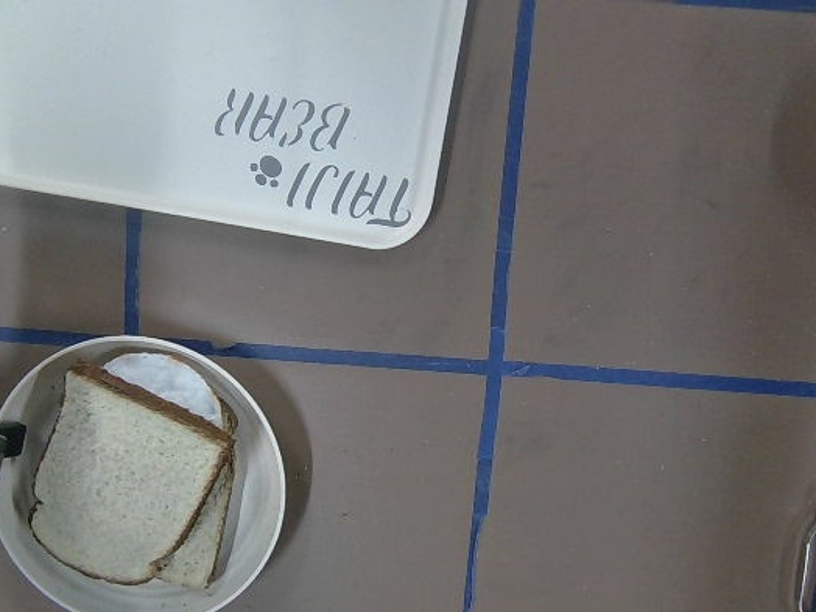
**Question:** Find the true width of the bread at 131,466.
A: 48 millimetres
B: 106 millimetres
**Answer:** B

